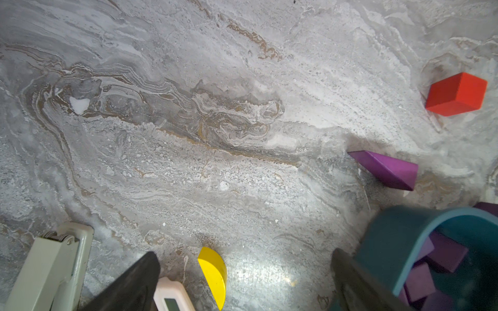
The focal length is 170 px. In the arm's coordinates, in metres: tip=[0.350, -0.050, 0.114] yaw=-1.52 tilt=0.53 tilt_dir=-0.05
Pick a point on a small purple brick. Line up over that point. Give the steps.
Small purple brick: pixel (445, 258)
Where the gripper would land: (239, 212)
Error right in the picture ≈ 0.208 m
Error up in the picture ≈ -0.042 m
Picture right, in the arm's axes = (cos(yaw), sin(yaw)) = (cos(-1.52), sin(-1.52)) = (0.051, -0.999)
Picture up, in the arm's axes = (-sin(yaw), cos(yaw)) = (0.999, 0.051)
Move = error right · picture right + error up · picture up = 0.208 · (0.051, -0.999) + (-0.042) · (0.999, 0.051) = (-0.031, -0.210) m
Goal = tip + move = (0.350, -0.050) + (-0.031, -0.210) = (0.319, -0.260) m
Distance to move = √((-0.031)² + (-0.210)²) = 0.212 m
Lined up before the move (within 0.02 m)? 0.212 ≥ 0.02, so no
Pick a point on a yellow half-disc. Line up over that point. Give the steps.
Yellow half-disc: pixel (213, 267)
Where the gripper would land: (239, 212)
Error right in the picture ≈ -0.025 m
Error up in the picture ≈ -0.044 m
Picture right, in the arm's axes = (cos(yaw), sin(yaw)) = (cos(-1.52), sin(-1.52)) = (0.051, -0.999)
Picture up, in the arm's axes = (-sin(yaw), cos(yaw)) = (0.999, 0.051)
Move = error right · picture right + error up · picture up = -0.025 · (0.051, -0.999) + (-0.044) · (0.999, 0.051) = (-0.045, 0.023) m
Goal = tip + move = (0.350, -0.050) + (-0.045, 0.023) = (0.305, -0.027) m
Distance to move = √((-0.045)² + 0.023²) = 0.051 m
Lined up before the move (within 0.02 m)? 0.051 ≥ 0.02, so no
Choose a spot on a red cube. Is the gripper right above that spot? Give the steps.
Red cube: pixel (448, 95)
Where the gripper would land: (239, 212)
Error right in the picture ≈ 0.221 m
Error up in the picture ≈ 0.116 m
Picture right, in the arm's axes = (cos(yaw), sin(yaw)) = (cos(-1.52), sin(-1.52)) = (0.051, -0.999)
Picture up, in the arm's axes = (-sin(yaw), cos(yaw)) = (0.999, 0.051)
Move = error right · picture right + error up · picture up = 0.221 · (0.051, -0.999) + 0.116 · (0.999, 0.051) = (0.127, -0.215) m
Goal = tip + move = (0.350, -0.050) + (0.127, -0.215) = (0.477, -0.265) m
Distance to move = √(0.127² + (-0.215)²) = 0.250 m
Lined up (within 0.02 m)? 0.250 ≥ 0.02, so no
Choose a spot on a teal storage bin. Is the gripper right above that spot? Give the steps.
Teal storage bin: pixel (398, 231)
Where the gripper would land: (239, 212)
Error right in the picture ≈ 0.141 m
Error up in the picture ≈ -0.008 m
Picture right, in the arm's axes = (cos(yaw), sin(yaw)) = (cos(-1.52), sin(-1.52)) = (0.051, -0.999)
Picture up, in the arm's axes = (-sin(yaw), cos(yaw)) = (0.999, 0.051)
Move = error right · picture right + error up · picture up = 0.141 · (0.051, -0.999) + (-0.008) · (0.999, 0.051) = (-0.001, -0.141) m
Goal = tip + move = (0.350, -0.050) + (-0.001, -0.141) = (0.349, -0.191) m
Distance to move = √((-0.001)² + (-0.141)²) = 0.141 m
Lined up (within 0.02 m)? 0.141 ≥ 0.02, so no
